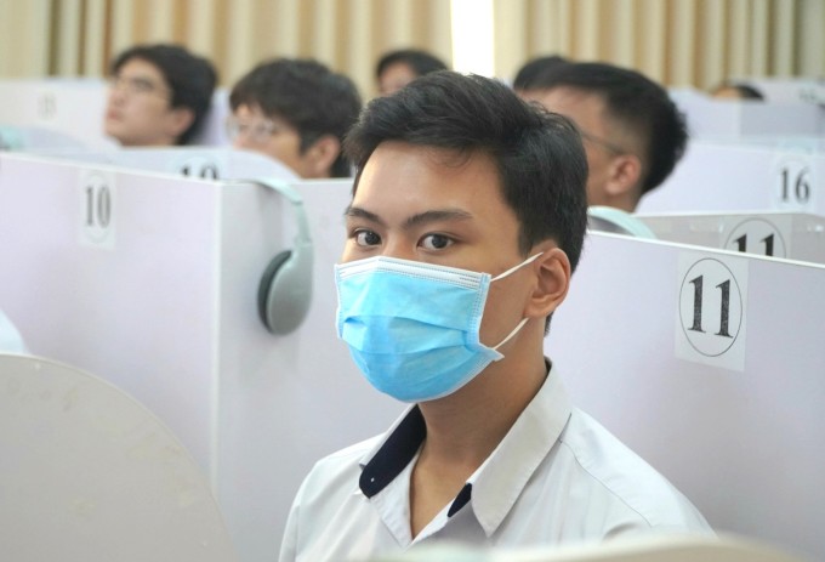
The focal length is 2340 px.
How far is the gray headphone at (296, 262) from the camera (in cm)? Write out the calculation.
Edges: (284, 181), (285, 335)
Real span parallel to the image plane ≈ 18.0 cm
Span in pixels = √((285 − 284)² + (335 − 181)²) = 154 px
Depth = focal length × real span / span in pixels = 2340 × 18.0 / 154 = 273.5 cm
